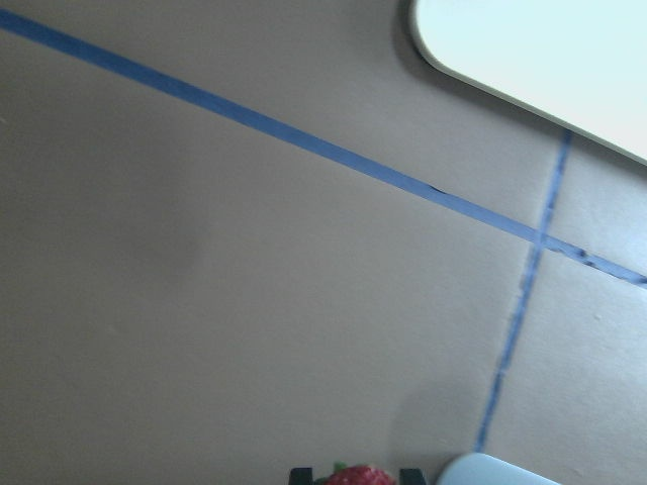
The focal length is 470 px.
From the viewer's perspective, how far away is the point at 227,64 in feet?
0.88

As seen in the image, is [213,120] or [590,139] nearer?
[213,120]

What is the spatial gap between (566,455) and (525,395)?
68mm

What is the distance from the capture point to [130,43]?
0.25m

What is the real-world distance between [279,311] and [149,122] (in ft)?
0.42

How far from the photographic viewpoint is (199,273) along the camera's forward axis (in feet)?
0.87

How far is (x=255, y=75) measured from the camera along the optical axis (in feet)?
0.90

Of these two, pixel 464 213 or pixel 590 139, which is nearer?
pixel 464 213

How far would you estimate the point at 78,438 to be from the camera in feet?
0.80

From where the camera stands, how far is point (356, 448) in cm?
30.1

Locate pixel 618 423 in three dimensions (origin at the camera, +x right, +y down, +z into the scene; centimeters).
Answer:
(24.4, 14.8, 38.8)

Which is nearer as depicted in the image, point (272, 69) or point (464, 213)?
point (272, 69)

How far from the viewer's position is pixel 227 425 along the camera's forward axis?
10.69 inches

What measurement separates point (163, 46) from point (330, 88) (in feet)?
0.32

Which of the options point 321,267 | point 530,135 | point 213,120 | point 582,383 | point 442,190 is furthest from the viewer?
point 582,383

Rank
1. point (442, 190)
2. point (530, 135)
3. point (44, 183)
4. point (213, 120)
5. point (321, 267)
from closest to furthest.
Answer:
point (44, 183) < point (213, 120) < point (321, 267) < point (442, 190) < point (530, 135)

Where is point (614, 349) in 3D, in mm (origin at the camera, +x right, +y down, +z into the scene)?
(238, 85, 384)

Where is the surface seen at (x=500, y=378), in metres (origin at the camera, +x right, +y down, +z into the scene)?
(0.129, 0.097, 0.342)

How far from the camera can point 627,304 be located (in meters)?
0.39

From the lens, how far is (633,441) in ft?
1.29

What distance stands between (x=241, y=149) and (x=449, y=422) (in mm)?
231

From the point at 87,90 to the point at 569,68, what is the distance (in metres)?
0.34

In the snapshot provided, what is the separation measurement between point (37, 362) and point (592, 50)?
435 millimetres
